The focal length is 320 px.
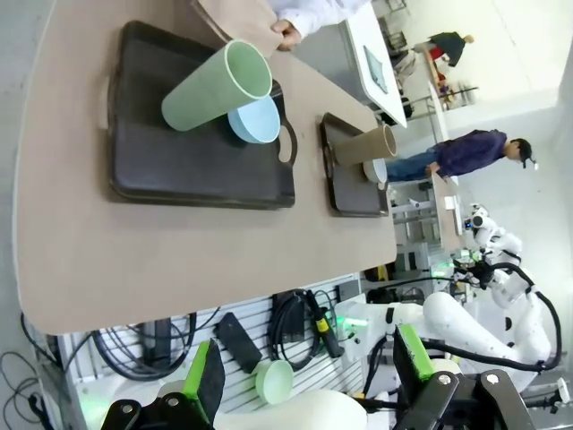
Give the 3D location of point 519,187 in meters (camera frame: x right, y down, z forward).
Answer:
(3.335, -0.465, 3.800)

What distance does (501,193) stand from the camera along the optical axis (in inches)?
158.15

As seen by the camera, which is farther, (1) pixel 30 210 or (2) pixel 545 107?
(2) pixel 545 107

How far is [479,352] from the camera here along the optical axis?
0.74 meters

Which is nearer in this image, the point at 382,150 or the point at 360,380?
the point at 382,150

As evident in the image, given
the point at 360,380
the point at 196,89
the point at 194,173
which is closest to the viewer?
the point at 196,89

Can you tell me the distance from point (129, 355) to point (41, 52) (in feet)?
1.56

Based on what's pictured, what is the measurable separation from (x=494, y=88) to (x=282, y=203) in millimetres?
4341

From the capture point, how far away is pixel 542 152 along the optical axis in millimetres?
3483

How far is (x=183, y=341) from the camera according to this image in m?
0.57

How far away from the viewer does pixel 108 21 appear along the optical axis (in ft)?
1.23

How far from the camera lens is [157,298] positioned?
1.367 feet

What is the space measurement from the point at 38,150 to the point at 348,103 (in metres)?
0.92

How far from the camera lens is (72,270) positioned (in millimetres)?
327

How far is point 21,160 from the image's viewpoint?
0.28 metres

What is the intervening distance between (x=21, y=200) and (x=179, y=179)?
235 millimetres

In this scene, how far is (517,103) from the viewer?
2.77 m

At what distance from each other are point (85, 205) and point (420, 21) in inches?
220.95

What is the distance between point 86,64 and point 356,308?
104.3 cm

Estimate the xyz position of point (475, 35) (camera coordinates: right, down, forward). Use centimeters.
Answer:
(277.7, -270.6, 364.3)

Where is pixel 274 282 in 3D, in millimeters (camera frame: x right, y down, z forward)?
(-23, 119, 617)

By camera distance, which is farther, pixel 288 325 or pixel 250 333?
pixel 288 325

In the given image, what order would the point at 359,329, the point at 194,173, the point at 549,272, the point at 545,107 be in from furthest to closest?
the point at 549,272, the point at 545,107, the point at 359,329, the point at 194,173
